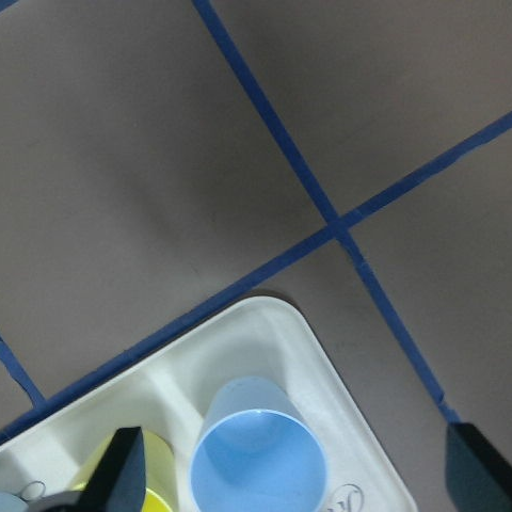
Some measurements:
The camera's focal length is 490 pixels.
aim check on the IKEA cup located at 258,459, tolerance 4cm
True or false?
false
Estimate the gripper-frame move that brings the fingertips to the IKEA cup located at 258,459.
left by 0.9cm, down by 9.2cm, forward by 15.6cm
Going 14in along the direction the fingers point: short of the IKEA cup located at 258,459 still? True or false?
false
